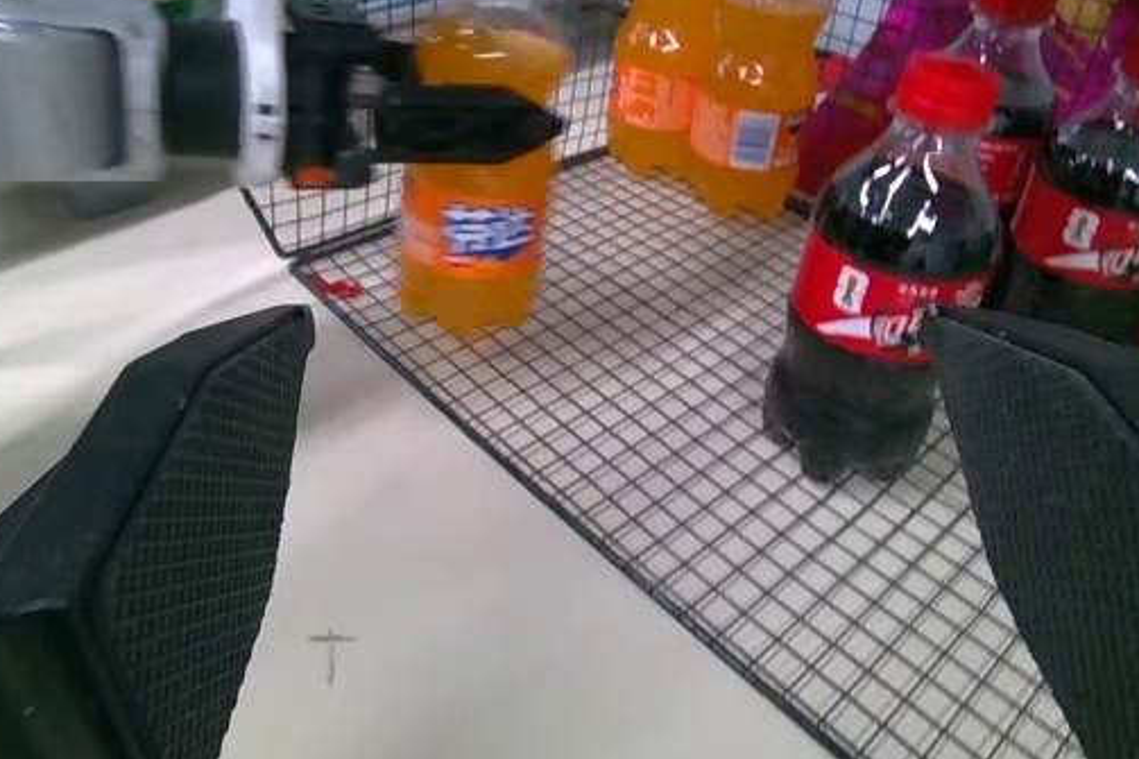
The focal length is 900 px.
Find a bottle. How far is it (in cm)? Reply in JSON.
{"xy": [904, 232], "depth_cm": 27.8}
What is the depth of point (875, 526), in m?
0.32
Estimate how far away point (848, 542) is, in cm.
31.0
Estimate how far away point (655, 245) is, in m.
0.46
